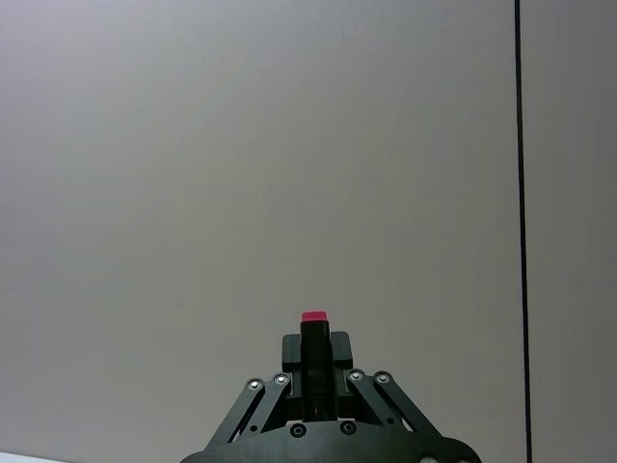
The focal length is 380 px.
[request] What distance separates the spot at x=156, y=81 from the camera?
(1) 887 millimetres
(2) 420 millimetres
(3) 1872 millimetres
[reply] (2) 420 millimetres
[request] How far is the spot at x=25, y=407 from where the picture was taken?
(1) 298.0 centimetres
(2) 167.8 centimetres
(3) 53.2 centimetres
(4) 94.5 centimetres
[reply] (3) 53.2 centimetres
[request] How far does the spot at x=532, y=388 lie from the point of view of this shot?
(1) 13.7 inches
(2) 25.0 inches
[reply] (1) 13.7 inches
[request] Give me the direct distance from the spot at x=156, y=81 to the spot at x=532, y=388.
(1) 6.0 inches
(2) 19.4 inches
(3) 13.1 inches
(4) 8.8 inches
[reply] (2) 19.4 inches
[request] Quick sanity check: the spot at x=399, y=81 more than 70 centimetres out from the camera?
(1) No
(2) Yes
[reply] (1) No
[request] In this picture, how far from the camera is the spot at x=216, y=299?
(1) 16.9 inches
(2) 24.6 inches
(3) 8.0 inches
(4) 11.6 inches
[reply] (1) 16.9 inches
